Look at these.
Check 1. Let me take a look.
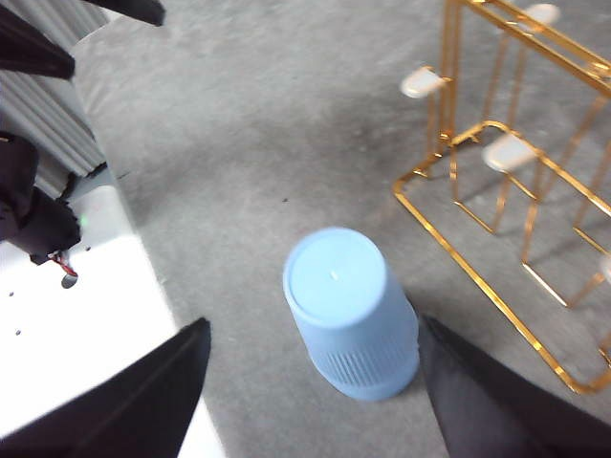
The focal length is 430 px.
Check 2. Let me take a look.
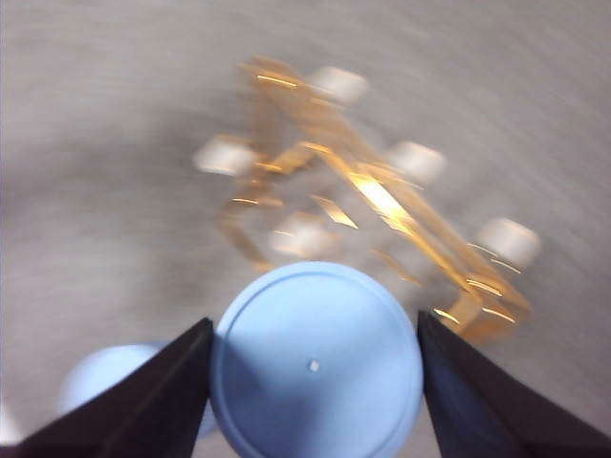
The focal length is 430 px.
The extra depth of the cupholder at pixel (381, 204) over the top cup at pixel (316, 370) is 32.2 centimeters.
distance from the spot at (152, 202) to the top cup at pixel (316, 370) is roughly 36.8 centimeters
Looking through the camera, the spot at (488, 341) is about 38.3 centimeters away.
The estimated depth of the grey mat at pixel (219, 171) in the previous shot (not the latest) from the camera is 48.7 centimeters.
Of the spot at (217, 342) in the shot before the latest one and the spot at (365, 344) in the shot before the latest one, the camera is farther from the spot at (217, 342) in the shot before the latest one.
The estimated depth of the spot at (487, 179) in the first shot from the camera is 40.1 centimeters.
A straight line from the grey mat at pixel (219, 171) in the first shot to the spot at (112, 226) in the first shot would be 13.3 centimeters long.
